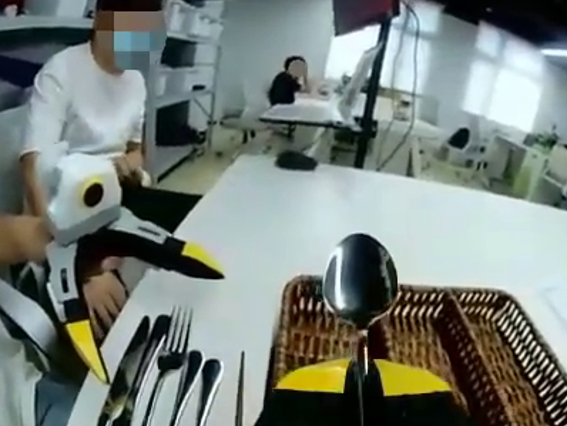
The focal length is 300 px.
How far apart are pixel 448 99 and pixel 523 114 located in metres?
1.32

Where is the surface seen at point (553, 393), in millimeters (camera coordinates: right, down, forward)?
(233, 167, 152)

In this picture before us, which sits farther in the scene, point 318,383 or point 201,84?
point 201,84

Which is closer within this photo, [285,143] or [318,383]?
[318,383]

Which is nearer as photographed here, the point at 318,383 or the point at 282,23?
the point at 318,383

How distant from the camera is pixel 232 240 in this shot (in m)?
0.43

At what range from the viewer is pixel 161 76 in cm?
231.5

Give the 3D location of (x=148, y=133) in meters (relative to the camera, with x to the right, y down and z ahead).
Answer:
(-1.120, -0.641, 2.226)

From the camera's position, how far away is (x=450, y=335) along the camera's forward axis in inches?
9.84

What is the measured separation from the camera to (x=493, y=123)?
3.51 meters

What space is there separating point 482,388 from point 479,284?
0.22 m

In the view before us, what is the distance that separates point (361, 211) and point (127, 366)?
0.46 meters

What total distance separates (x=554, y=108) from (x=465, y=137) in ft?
5.85

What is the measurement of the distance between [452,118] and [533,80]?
5.297 ft

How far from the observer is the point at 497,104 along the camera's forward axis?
3.40 meters

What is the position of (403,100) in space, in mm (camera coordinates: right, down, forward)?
(1049, -1057, 2471)

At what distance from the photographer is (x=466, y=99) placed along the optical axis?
11.462ft

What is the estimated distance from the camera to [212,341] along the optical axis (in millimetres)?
265

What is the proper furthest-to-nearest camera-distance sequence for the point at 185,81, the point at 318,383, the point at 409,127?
the point at 185,81 → the point at 409,127 → the point at 318,383

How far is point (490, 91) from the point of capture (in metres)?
3.36

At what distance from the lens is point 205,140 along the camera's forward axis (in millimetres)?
3656

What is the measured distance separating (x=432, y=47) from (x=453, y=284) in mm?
4213

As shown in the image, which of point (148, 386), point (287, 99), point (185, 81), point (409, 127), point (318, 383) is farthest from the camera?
point (287, 99)
